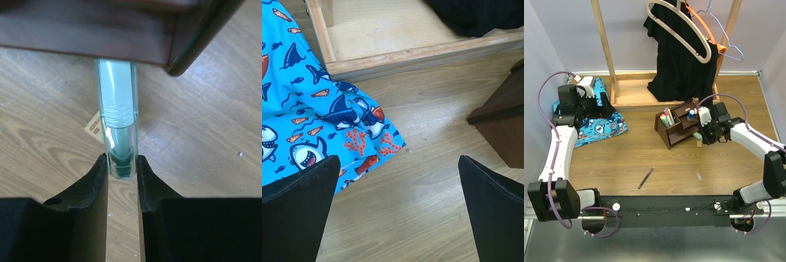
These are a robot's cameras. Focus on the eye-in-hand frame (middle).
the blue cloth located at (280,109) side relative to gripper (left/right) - Left.
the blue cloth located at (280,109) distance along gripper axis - 12.9 centimetres.
